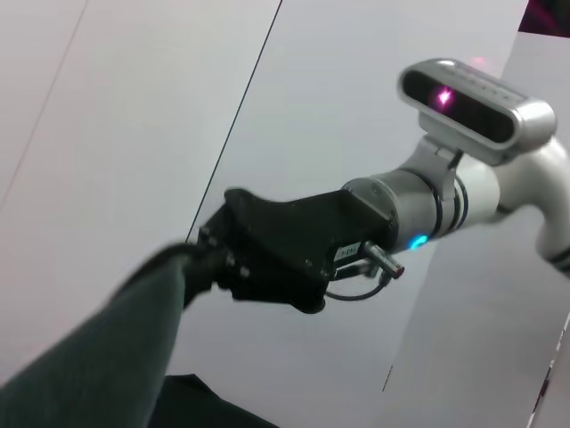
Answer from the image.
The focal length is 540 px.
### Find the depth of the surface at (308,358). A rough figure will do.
835 millimeters.

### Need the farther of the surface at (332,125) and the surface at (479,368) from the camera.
The surface at (479,368).

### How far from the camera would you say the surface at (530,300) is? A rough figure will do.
1293 millimeters.

